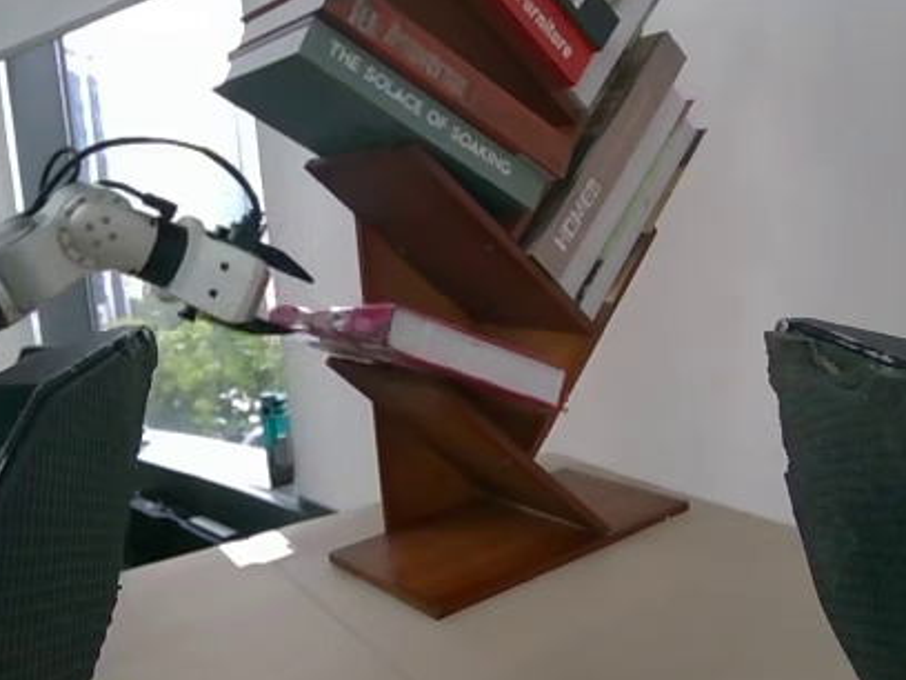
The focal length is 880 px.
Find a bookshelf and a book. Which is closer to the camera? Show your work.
Bookshelf: pixel (458, 485), depth ≈ 81.4 cm
Book: pixel (403, 338), depth ≈ 53.2 cm
Compare the depths: 53.2 < 81.4
Closer to the camera: book
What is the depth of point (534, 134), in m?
0.58
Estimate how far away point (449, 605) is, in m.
0.63
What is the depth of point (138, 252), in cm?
56.6
